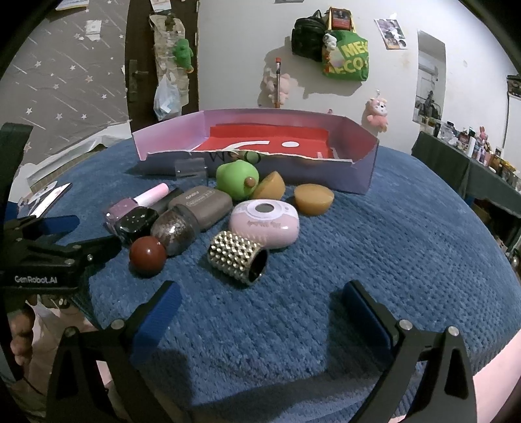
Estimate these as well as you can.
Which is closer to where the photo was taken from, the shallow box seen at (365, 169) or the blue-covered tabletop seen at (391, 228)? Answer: Looks like the blue-covered tabletop.
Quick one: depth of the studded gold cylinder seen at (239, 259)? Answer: 4.3 inches, roughly.
